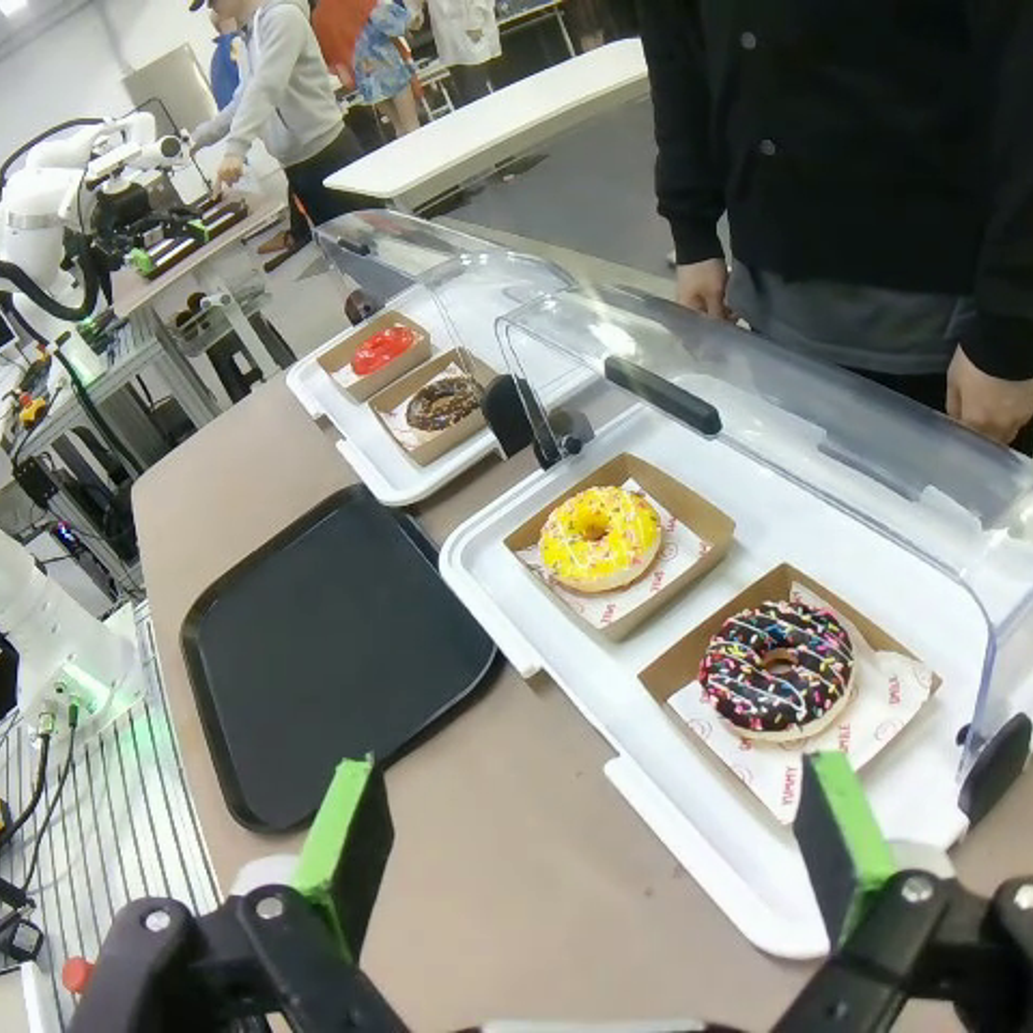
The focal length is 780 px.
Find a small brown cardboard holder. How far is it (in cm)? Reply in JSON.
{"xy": [694, 547], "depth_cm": 57.4}
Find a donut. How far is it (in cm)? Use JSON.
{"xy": [780, 661], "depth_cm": 44.2}
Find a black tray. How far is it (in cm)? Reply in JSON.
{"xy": [330, 646], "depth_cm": 65.6}
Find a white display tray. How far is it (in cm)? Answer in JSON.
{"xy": [722, 833], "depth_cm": 41.9}
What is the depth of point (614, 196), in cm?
348.4
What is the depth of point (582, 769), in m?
0.490
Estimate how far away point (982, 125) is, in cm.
47.9
